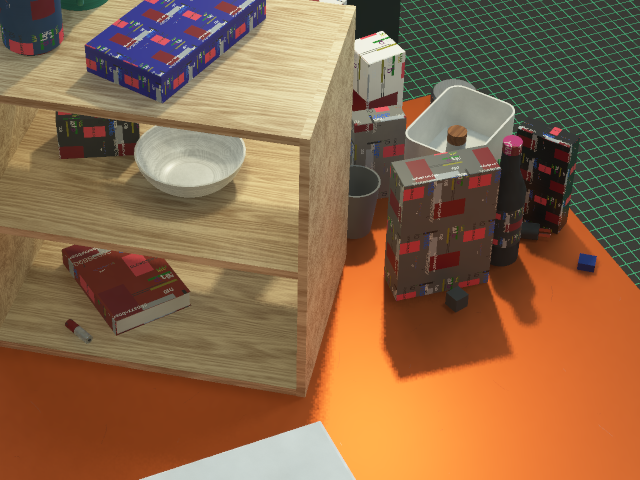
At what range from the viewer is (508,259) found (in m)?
2.649

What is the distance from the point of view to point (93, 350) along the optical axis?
97.63 inches

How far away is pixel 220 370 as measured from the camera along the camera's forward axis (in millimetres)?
2454

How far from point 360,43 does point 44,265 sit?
0.638 metres

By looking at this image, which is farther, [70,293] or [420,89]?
[420,89]

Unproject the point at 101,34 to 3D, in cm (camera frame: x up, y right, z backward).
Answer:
(27.3, -29.0, -220.5)

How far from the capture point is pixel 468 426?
2.399 meters

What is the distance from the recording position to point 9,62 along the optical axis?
2229mm

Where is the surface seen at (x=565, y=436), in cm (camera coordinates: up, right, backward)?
(-28.2, 35.3, -238.8)

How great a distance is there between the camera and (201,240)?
2.319 metres

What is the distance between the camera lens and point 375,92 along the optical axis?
276.6cm

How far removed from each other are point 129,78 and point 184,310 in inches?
19.38

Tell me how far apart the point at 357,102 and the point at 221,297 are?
449 mm

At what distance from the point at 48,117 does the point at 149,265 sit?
275 mm

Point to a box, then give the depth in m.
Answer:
(547, 172), 2.650 m

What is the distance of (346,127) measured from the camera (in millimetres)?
2436

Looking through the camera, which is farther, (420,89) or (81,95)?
(420,89)

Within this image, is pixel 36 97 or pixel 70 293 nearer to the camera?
pixel 36 97
